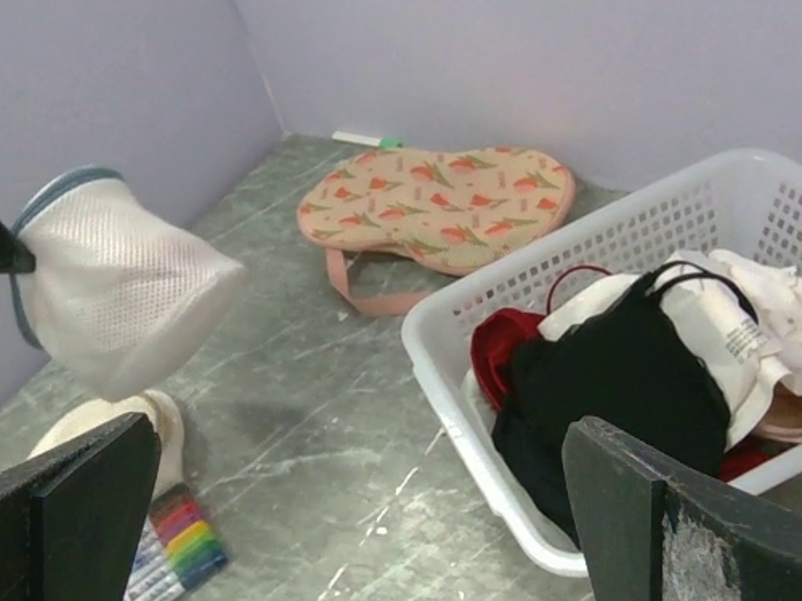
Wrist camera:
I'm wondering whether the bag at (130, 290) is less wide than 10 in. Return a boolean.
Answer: true
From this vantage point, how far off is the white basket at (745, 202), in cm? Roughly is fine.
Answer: 59 cm
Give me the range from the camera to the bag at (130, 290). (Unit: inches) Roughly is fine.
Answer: 20 in
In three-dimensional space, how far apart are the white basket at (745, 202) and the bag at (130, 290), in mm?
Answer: 506 mm
